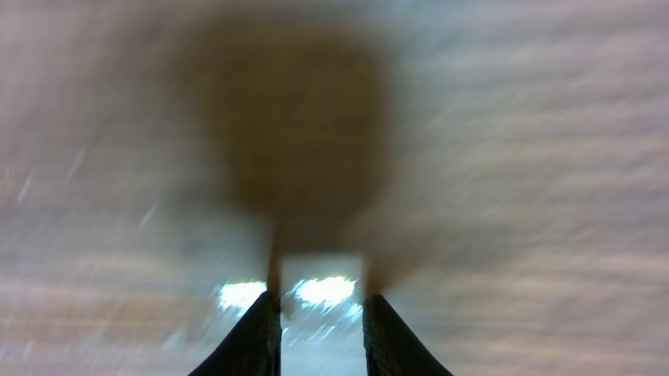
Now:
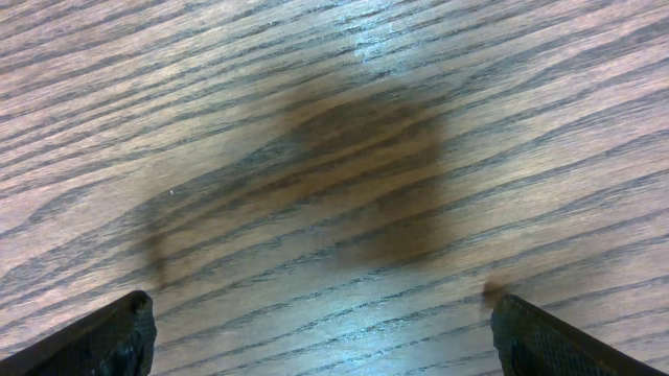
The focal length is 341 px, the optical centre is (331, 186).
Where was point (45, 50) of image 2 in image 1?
out of view
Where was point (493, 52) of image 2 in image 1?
out of view
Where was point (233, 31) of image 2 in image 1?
out of view
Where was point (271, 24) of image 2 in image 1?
out of view
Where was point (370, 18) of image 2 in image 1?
out of view
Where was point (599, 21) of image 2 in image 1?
out of view
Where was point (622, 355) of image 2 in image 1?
on the gripper
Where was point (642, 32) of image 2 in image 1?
out of view
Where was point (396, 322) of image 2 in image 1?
out of view
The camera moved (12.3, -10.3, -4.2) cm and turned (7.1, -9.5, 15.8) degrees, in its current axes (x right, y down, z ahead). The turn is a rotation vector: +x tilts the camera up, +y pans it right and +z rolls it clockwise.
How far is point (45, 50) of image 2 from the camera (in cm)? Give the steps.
Same point in image 1: out of view, so can't triangulate
Depth ~ 9.5 cm
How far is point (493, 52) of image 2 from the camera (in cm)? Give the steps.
Same point in image 1: out of view, so can't triangulate
Depth ~ 8.9 cm
